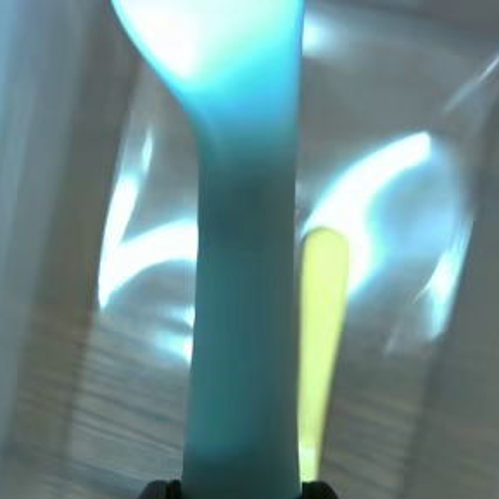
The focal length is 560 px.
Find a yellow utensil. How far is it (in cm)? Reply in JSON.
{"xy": [325, 268], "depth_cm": 25.0}
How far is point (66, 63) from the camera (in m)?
0.260
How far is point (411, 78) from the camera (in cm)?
24.9
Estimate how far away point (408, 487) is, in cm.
26.2
